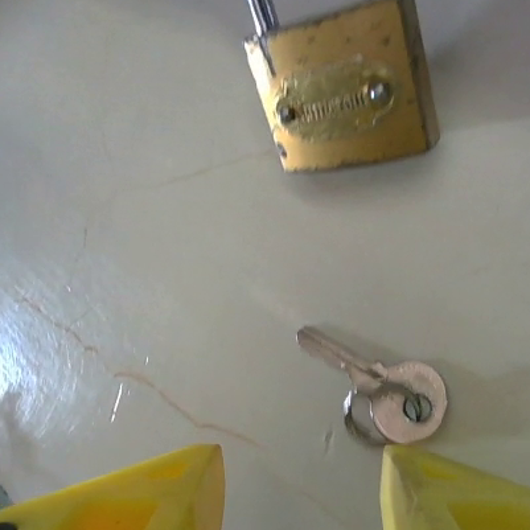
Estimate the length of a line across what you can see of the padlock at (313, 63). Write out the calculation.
Actual size ≈ 3.1 cm
Endpoints: (252, 74), (424, 45)
Size in pixels = √((424 - 252)² + (74 - 45)²) = 174 px
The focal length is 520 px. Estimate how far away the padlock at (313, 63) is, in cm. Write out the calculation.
Distance from the camera = focal length × actual size / size in pixels = 520 × 3.1 / 174 = 9.3 cm
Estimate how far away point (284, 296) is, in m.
0.11
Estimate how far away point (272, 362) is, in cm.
11.7
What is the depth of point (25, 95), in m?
0.16
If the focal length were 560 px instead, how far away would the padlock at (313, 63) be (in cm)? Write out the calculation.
Distance from the camera = focal length × actual size / size in pixels = 560 × 3.1 / 174 = 10.0 cm
